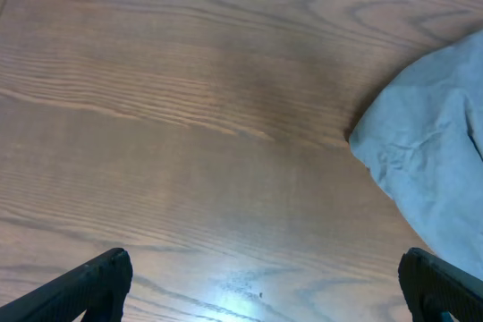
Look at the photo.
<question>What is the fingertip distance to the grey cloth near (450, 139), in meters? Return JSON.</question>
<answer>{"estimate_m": 0.396}</answer>
